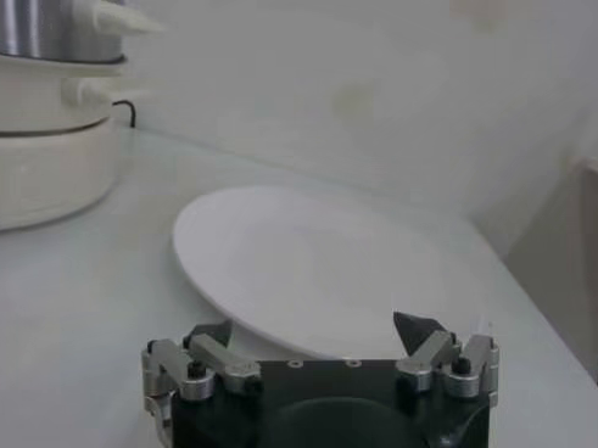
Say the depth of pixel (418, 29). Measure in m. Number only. 0.614
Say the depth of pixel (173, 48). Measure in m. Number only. 0.654
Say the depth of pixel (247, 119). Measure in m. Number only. 0.688
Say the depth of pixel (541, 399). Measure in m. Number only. 0.321
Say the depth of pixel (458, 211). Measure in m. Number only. 0.718
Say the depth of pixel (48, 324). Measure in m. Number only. 0.270
